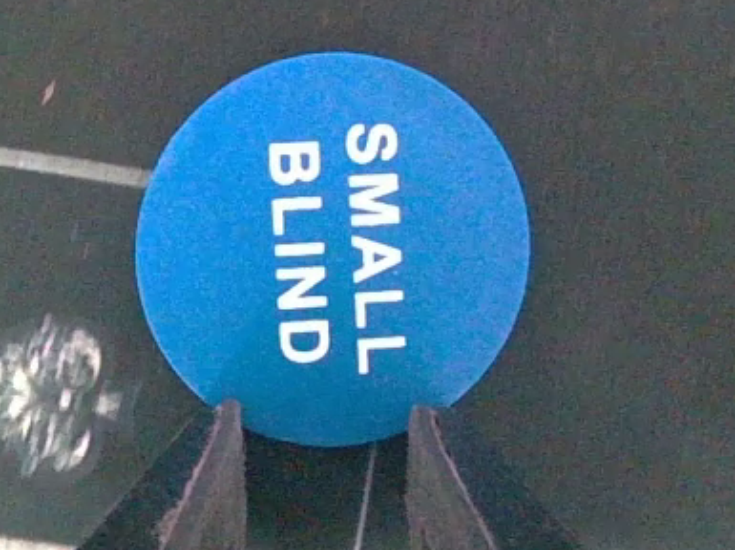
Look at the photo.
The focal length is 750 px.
[request] Alignment to the blue disc near [333, 249], two components please: lateral and vertical.
[reply] right: 0.000 meters and up: 0.026 meters
[request] Can you tell how far the blue disc near [333, 249] is from the camera?
[reply] about 0.088 meters
